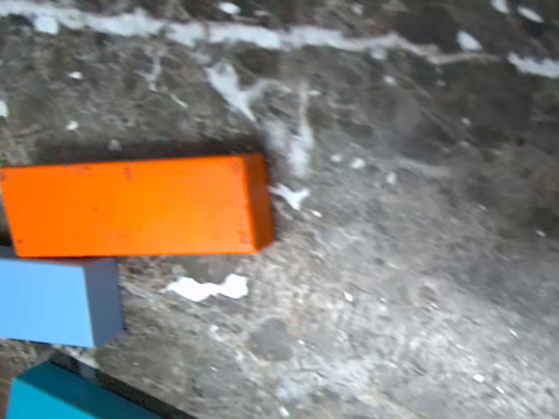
**Please report the distance between the lens and the spot at pixel (190,43).
(A) 12 cm (B) 18 cm**
B

**Which lies at the greater depth: the spot at pixel (215,47) or the spot at pixel (506,374)?
(A) the spot at pixel (215,47) (B) the spot at pixel (506,374)**
A

**Find the distance between the spot at pixel (411,180) and the camera.
(A) 10 cm (B) 26 cm (C) 43 cm (D) 16 cm**
D

**Is the distance from the camera to the spot at pixel (306,244) smaller than the distance from the camera to the spot at pixel (43,346)?
(A) Yes (B) No**
A

**What's the depth to the spot at pixel (364,316)?
(A) 4 cm (B) 2 cm (C) 17 cm (D) 8 cm**
C

**Q: distance between the spot at pixel (306,244) and the spot at pixel (190,43)?
(A) 7 cm (B) 1 cm (C) 2 cm (D) 3 cm**
A

